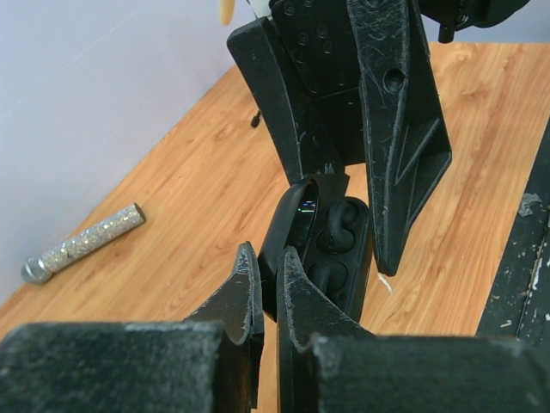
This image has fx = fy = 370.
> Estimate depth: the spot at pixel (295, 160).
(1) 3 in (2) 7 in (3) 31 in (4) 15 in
2
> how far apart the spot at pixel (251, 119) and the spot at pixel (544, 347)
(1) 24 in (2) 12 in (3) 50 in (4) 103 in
1
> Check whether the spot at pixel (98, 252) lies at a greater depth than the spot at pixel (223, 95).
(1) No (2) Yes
1
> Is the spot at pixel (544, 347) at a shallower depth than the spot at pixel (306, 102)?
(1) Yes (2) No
2
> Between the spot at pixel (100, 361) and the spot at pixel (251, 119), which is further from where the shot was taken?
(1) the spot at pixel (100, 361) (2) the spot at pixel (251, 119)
2
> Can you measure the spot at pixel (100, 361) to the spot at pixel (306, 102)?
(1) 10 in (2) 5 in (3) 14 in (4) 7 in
4
